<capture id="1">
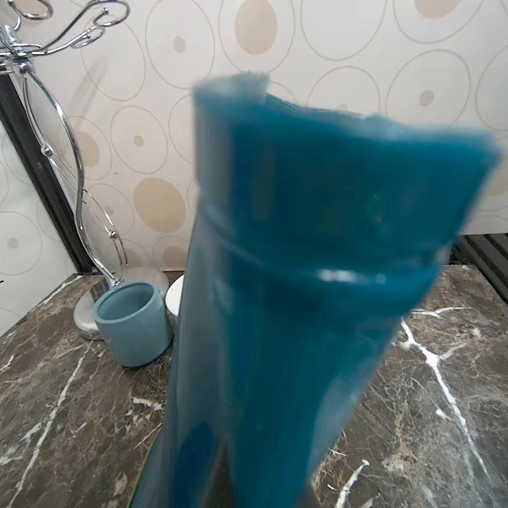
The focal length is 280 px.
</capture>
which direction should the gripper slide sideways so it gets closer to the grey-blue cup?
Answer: left
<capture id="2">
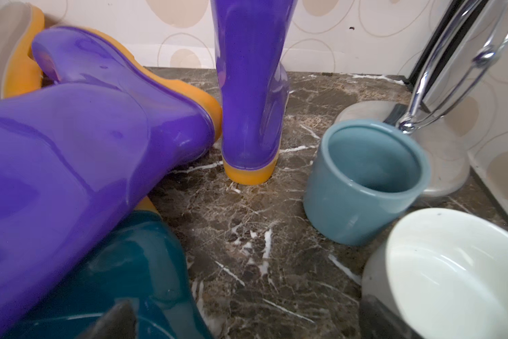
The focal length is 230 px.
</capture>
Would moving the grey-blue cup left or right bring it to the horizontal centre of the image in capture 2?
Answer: left
